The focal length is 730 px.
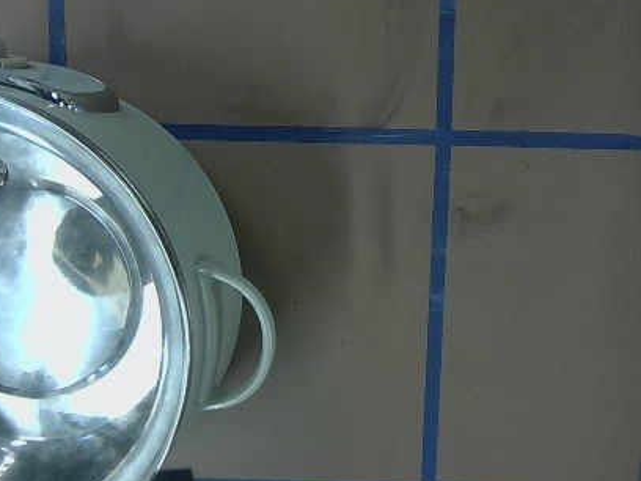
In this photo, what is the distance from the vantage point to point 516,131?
0.44m

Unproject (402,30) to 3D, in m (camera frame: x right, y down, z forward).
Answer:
(0.050, -0.128, 0.437)

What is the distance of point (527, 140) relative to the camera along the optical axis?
17.46 inches

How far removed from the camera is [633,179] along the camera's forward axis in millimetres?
442

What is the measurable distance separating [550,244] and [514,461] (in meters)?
0.15

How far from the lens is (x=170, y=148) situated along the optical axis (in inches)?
15.90

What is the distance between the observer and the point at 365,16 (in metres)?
0.44

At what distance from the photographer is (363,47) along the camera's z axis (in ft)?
1.45

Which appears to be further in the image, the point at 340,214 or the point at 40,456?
the point at 340,214

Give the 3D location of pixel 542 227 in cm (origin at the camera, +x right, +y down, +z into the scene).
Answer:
(14.1, -0.8, 45.3)

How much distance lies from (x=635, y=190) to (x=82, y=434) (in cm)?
35.4

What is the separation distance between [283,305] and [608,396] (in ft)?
0.72

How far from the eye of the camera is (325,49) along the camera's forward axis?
0.44 meters

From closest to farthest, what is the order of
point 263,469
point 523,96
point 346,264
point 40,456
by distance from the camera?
point 40,456
point 523,96
point 346,264
point 263,469

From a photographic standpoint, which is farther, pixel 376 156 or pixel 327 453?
pixel 327 453

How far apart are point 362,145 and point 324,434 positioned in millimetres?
194

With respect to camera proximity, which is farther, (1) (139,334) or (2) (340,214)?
(2) (340,214)

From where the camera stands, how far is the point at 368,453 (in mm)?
491

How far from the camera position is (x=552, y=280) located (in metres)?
0.46

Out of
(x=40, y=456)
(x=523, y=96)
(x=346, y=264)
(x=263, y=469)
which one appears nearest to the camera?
(x=40, y=456)

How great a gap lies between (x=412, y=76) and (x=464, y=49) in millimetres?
35

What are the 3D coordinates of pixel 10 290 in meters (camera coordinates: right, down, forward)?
(-0.177, 0.028, 0.427)

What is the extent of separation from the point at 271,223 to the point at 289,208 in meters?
0.02
